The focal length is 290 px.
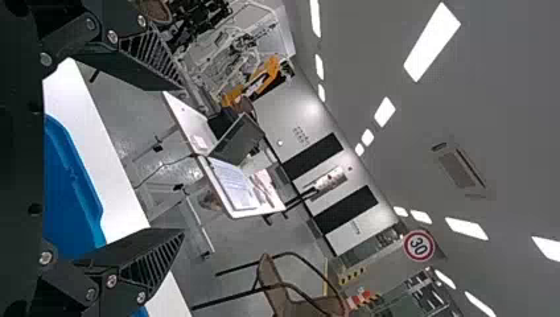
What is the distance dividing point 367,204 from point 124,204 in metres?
8.73

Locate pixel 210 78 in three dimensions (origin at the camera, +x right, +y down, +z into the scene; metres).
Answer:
(-1.395, -1.486, 5.412)

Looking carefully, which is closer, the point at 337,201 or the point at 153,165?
the point at 153,165

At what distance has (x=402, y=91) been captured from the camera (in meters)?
4.12

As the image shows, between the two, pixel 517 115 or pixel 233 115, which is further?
pixel 517 115

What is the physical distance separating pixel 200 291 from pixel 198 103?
124.27 inches

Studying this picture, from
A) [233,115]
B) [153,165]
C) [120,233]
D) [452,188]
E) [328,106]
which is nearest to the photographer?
[120,233]

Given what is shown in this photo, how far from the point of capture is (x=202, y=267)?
6.757 feet

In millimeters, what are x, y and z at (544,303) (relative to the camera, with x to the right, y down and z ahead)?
(3437, 1931, 3783)

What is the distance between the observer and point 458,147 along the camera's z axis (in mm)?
3540

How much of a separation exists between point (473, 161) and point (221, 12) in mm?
3400

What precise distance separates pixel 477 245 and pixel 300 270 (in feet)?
9.78

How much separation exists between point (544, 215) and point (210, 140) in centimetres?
332.8

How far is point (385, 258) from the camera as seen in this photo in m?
7.26

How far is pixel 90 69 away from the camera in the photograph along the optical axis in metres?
2.20

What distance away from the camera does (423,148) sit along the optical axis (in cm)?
455.5

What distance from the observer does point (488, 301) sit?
18.848 ft

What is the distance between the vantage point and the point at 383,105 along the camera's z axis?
495.8cm

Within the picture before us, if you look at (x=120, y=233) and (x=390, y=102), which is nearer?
(x=120, y=233)

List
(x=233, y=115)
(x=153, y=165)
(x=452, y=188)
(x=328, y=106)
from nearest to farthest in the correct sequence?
(x=233, y=115)
(x=153, y=165)
(x=452, y=188)
(x=328, y=106)

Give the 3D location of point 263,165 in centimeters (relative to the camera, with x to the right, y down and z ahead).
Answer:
(-11.5, 4.7, 157.7)

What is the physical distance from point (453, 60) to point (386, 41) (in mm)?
1138

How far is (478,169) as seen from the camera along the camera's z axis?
11.202ft
